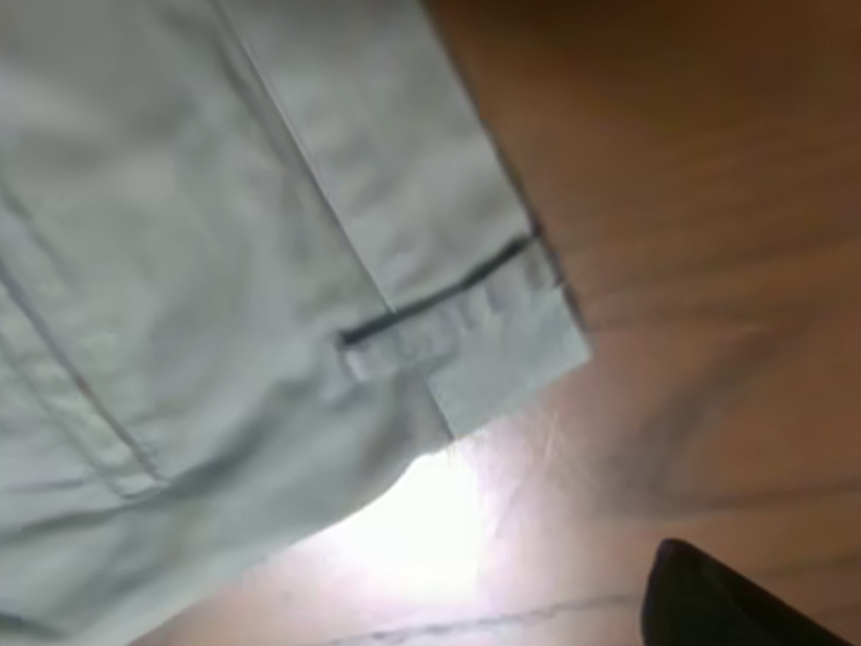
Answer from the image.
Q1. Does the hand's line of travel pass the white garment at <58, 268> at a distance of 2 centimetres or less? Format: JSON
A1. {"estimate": false}

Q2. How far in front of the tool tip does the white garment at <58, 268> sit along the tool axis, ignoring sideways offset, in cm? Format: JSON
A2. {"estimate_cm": 9}

